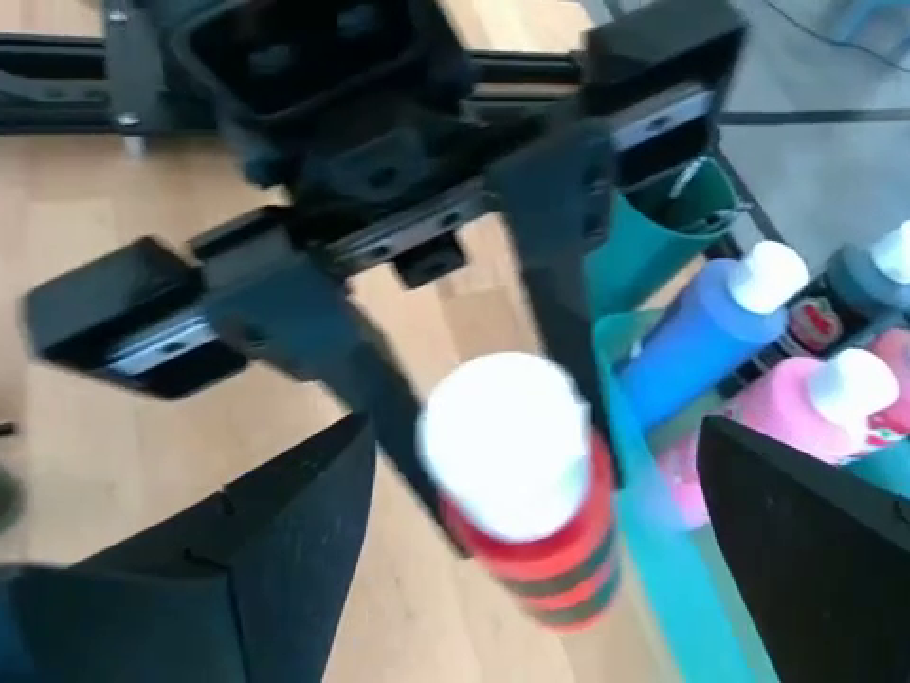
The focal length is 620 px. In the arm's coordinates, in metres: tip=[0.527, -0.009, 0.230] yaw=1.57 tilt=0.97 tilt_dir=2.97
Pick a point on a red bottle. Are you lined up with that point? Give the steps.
Red bottle: at (516, 458)
Spot straight below the gripper: (545, 442)
Error right in the picture ~ -0.008 m
Error up in the picture ~ -0.007 m
Picture right, in the arm's axes = (cos(yaw), sin(yaw)) = (cos(1.57), sin(1.57)) = (0.001, 1.000)
Picture up, in the arm's axes = (-sin(yaw), cos(yaw)) = (-1.000, 0.001)
Move = error right * picture right + error up * picture up = -0.008 * (0.001, 1.000) + (-0.007) * (-1.000, 0.001) = (0.007, -0.008) m
Target = tip + move = (0.527, -0.009) + (0.007, -0.008) = (0.534, -0.017) m
Distance to move = sqrt(0.007**2 + (-0.008)**2) = 0.011 m
Lined up (within 0.02 m)? 0.011 < 0.02, so yes
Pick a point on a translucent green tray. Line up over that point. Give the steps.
Translucent green tray: at (706, 625)
Spot straight below the gripper: (545, 442)
Error right in the picture ~ 0.150 m
Error up in the picture ~ 0.005 m (measured in the arm's xy plane; from this camera angle, the point appears below the landing spot)
Picture right, in the arm's axes = (cos(yaw), sin(yaw)) = (cos(1.57), sin(1.57)) = (0.001, 1.000)
Picture up, in the arm's axes = (-sin(yaw), cos(yaw)) = (-1.000, 0.001)
Move = error right * picture right + error up * picture up = 0.150 * (0.001, 1.000) + 0.005 * (-1.000, 0.001) = (-0.005, 0.150) m
Target = tip + move = (0.527, -0.009) + (-0.005, 0.150) = (0.522, 0.141) m
Distance to move = sqrt((-0.005)**2 + 0.150**2) = 0.150 m
Already lined up (within 0.02 m)? 0.150 >= 0.02, so no
